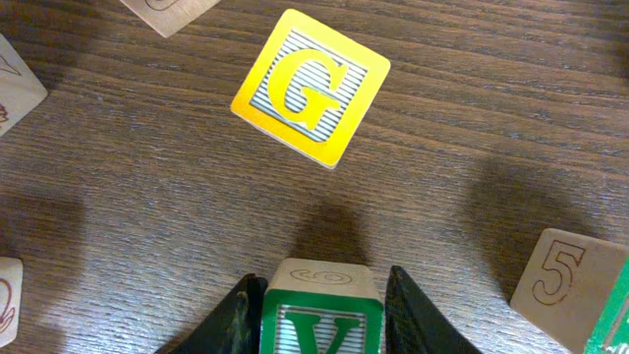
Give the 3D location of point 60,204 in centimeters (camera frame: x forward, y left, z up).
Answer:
(11.7, 9.4, -1.0)

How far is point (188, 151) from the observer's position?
0.375ft

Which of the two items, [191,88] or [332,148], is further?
[191,88]

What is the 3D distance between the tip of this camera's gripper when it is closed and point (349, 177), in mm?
40

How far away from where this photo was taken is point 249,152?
113 mm

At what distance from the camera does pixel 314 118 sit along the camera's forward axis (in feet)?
0.264

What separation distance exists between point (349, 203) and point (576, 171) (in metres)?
0.078

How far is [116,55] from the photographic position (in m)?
0.116

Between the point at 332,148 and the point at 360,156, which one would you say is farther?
the point at 360,156

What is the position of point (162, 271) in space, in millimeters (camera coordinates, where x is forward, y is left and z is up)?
(114, 55, -34)

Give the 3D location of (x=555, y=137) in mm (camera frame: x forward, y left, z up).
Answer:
(108, -82, 14)

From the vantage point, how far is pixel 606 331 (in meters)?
0.075

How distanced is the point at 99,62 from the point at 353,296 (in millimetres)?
120

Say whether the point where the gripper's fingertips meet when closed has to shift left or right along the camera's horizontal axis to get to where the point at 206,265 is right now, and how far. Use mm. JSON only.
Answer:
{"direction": "left", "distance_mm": 38}

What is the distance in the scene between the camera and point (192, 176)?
0.375 feet

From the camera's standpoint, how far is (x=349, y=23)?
111 mm

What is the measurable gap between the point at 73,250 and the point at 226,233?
0.190 feet

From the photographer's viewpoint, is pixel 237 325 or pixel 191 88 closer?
pixel 237 325

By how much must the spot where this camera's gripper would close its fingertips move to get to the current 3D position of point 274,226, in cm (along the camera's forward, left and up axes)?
(1.7, 1.3, 1.7)

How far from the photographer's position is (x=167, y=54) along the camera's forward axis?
0.115m

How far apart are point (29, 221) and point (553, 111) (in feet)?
0.629

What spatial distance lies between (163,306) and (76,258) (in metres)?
0.037

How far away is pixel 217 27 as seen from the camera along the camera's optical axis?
0.374 feet

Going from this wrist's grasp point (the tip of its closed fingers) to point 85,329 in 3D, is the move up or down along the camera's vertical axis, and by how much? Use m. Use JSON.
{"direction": "down", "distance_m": 0.022}

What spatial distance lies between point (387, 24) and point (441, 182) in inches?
2.29
